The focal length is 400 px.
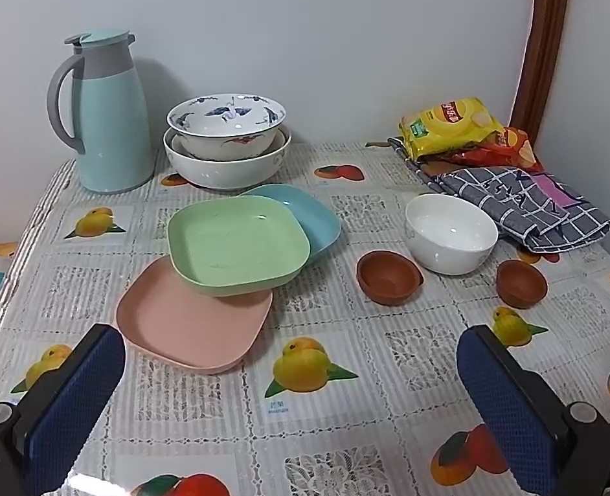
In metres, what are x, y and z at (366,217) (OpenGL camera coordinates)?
(0.085, 0.041, -0.550)

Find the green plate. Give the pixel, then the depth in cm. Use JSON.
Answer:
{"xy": [237, 244], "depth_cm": 43.4}

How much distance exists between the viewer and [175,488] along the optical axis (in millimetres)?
254

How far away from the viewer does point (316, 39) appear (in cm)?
61.7

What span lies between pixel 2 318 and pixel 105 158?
0.904 ft

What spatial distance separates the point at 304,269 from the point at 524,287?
0.920 feet

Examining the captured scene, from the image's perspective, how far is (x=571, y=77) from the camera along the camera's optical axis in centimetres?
65.0

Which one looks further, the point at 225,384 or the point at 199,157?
the point at 199,157

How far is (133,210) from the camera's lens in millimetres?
516

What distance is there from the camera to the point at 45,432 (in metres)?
0.07

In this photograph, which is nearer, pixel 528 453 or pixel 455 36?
pixel 528 453

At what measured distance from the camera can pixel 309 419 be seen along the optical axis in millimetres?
318

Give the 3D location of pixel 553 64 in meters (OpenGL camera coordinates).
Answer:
(0.557, 0.390, -0.685)

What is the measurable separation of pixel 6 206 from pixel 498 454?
0.89m

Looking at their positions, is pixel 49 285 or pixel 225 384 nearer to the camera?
pixel 225 384

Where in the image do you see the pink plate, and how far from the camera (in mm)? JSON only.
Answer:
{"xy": [195, 328], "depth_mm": 377}

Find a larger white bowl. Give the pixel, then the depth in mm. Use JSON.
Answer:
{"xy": [226, 152], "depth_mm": 522}

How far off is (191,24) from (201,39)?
32mm

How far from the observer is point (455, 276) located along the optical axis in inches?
18.55

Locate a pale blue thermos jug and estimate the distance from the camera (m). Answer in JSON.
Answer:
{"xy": [108, 114], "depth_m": 0.480}

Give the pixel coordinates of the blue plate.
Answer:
(309,215)

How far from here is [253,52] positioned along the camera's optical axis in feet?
1.99
